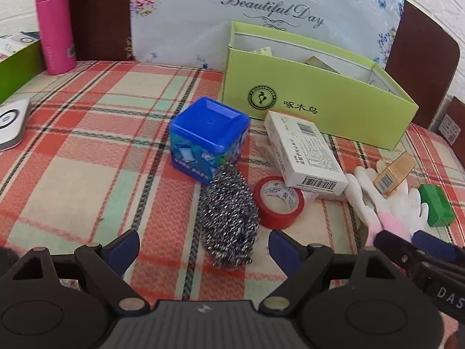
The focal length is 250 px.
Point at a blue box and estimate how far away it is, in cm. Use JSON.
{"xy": [207, 134], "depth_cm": 19.3}
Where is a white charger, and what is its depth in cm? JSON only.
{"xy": [8, 125], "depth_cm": 23.5}
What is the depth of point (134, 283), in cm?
15.8
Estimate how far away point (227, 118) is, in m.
0.207
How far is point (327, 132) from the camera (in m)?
0.300
